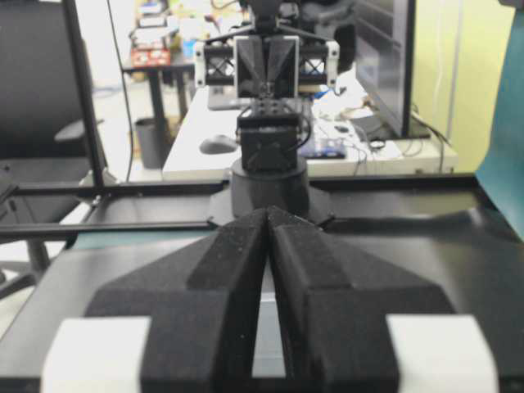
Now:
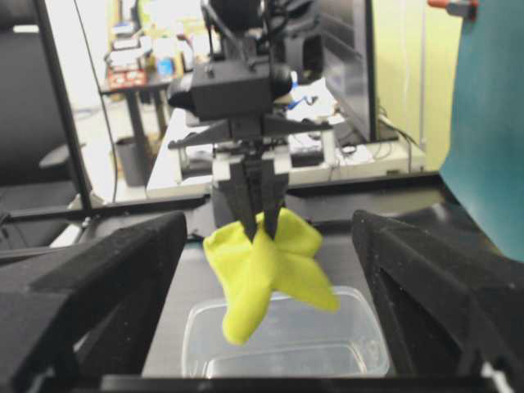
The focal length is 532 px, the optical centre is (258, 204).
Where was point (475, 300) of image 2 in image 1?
on the gripper
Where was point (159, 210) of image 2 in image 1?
[173, 194]
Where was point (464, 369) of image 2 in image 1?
on the gripper
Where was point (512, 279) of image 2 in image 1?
on the gripper
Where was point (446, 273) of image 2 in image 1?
on the gripper
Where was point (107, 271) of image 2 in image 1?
on the gripper
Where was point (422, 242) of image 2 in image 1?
on the gripper
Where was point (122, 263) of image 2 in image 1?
on the gripper
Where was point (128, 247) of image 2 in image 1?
on the gripper
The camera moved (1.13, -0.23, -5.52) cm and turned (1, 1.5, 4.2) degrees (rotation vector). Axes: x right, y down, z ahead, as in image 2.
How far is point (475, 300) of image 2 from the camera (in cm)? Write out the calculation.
Same point in image 1: it moves with the camera, so can't triangulate
Depth: about 8.9 cm
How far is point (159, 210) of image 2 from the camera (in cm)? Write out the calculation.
Same point in image 1: (173, 194)
Lens distortion: small
Corrected for the turn = (173, 194) rotated by (-1, -1.5, -4.2) degrees = (159, 210)
Parallax in x = 159 - 159 = 0 px, too small to triangulate
Depth: about 100.7 cm
